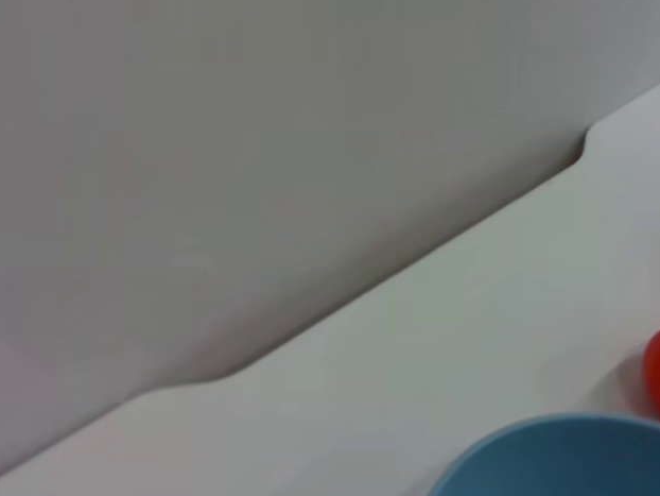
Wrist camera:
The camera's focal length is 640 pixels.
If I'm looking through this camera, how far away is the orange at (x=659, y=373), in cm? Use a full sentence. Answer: The orange at (x=659, y=373) lies at roughly 33.2 cm from the camera.
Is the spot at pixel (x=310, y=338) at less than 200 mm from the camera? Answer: No.
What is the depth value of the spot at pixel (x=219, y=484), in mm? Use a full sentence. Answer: The camera sees the spot at pixel (x=219, y=484) at a depth of 325 mm.
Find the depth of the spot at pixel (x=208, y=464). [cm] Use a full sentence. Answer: The z-distance from the camera to the spot at pixel (x=208, y=464) is 33.3 cm.
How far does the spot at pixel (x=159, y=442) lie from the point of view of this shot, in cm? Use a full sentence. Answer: The spot at pixel (x=159, y=442) is at a depth of 34.5 cm.
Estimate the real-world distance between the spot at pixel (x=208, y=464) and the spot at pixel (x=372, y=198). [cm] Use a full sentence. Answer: A straight line from the spot at pixel (x=208, y=464) to the spot at pixel (x=372, y=198) would be 18.6 cm long.
